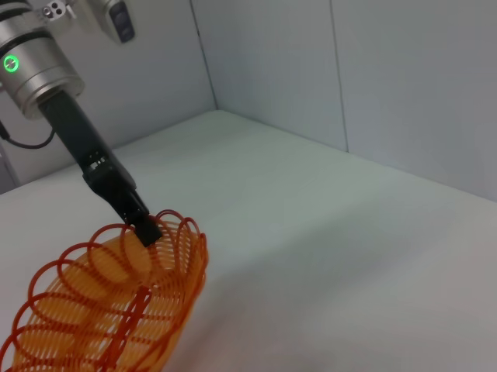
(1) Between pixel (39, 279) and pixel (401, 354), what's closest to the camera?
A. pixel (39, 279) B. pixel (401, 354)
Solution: B.
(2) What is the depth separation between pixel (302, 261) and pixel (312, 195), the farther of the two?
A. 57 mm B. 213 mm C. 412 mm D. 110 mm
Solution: D.
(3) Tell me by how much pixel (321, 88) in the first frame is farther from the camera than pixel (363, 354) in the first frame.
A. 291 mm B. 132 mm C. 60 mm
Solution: A.
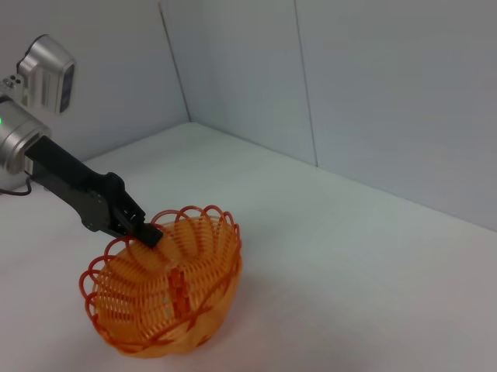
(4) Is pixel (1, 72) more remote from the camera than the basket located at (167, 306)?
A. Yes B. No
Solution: A.
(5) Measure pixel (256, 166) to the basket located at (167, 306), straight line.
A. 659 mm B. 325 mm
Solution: B.
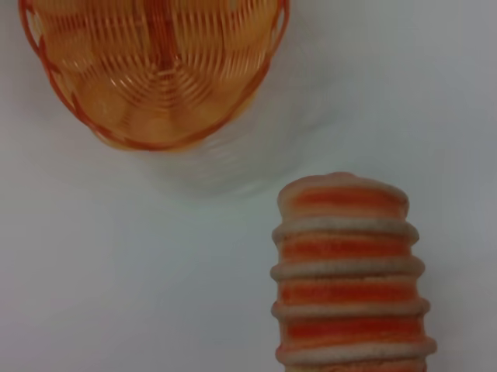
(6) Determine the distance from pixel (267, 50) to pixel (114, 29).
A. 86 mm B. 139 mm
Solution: A.
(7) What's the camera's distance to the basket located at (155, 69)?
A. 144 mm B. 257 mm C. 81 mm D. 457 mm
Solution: B.
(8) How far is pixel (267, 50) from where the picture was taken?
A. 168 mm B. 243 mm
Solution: B.
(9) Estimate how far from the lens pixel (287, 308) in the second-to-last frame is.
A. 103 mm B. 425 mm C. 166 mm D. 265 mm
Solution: B.
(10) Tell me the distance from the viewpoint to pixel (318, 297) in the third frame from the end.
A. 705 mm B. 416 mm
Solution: B.
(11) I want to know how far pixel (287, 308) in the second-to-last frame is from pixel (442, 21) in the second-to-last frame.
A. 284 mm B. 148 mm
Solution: A.
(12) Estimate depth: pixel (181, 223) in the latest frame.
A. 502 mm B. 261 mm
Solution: B.
